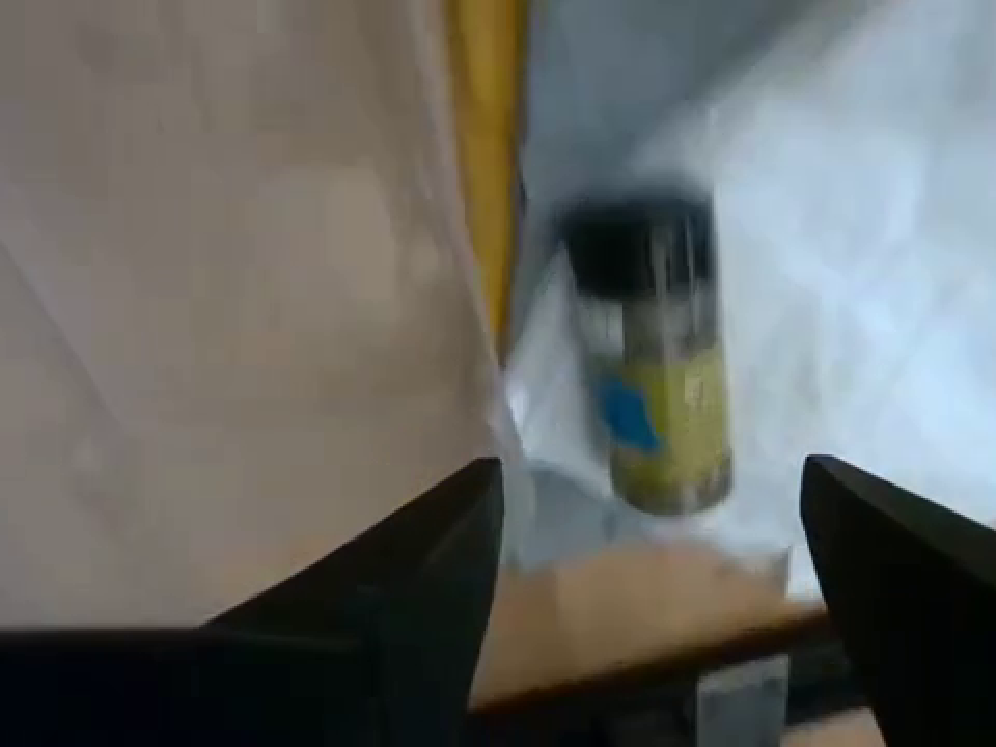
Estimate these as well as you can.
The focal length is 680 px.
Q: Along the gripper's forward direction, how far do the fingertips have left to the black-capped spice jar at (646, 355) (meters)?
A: 0.097m
